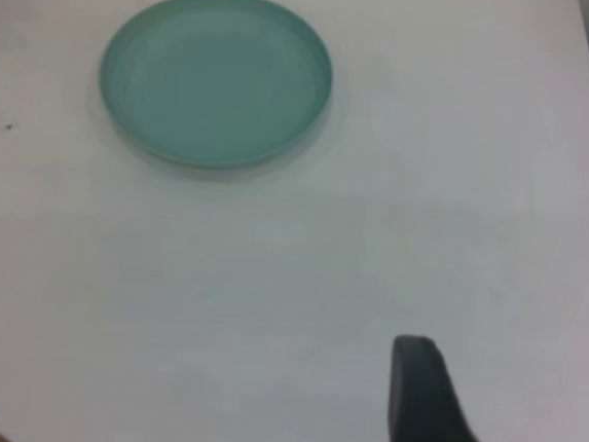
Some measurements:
Of the surface at [562, 217] and the surface at [35, 355], the more distant from the viewpoint is the surface at [562, 217].
Looking through the camera, the surface at [33, 308] is about 44.8 centimeters away.
The surface at [28, 255] sits 46.9 centimeters from the camera.
Between the surface at [333, 119] and the surface at [509, 359], the nearer to the camera turns out to be the surface at [509, 359].
The depth of the surface at [231, 298] is 45.9 centimeters.
